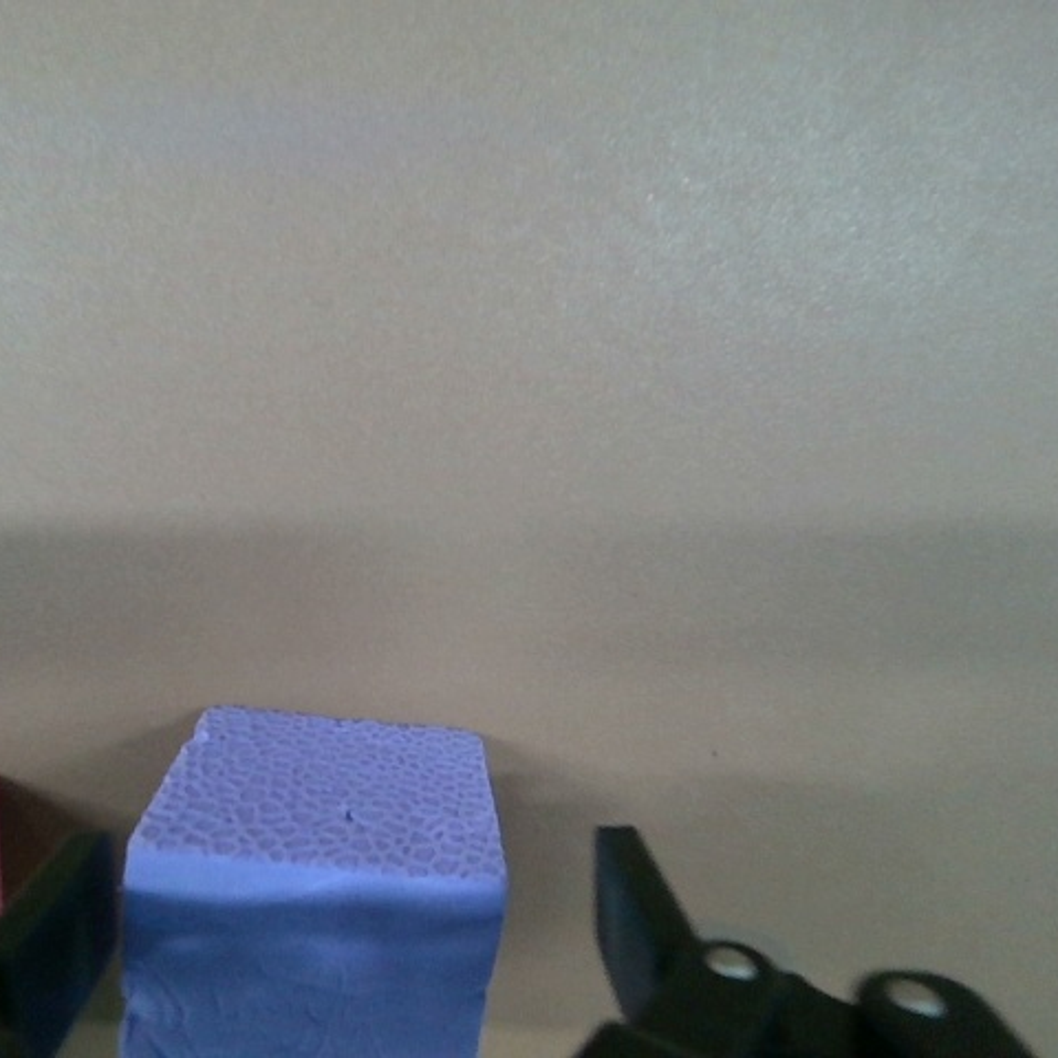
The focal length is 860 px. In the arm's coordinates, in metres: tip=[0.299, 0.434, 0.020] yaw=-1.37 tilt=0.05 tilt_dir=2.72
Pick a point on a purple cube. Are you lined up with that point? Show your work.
Purple cube: at (316, 880)
Spot straight below the gripper: (357, 842)
Error right in the image: about -0.003 m
Error up in the image: about 0.013 m, after correcting for the viewing angle (in raw pixels, the point is below the landing spot)
Image right, in the arm's axes = (cos(yaw), sin(yaw)) = (cos(-1.37), sin(-1.37)) = (0.199, -0.980)
Image up, in the arm's axes = (-sin(yaw), cos(yaw)) = (0.980, 0.199)
Move = error right * image right + error up * image up = -0.003 * (0.199, -0.980) + 0.013 * (0.980, 0.199) = (0.012, 0.006) m
Target = tip + move = (0.299, 0.434) + (0.012, 0.006) = (0.311, 0.440) m
Distance to move = sqrt(0.012^2 + 0.006^2) = 0.013 m
Lined up (within 0.02 m)? 0.013 < 0.02, so yes
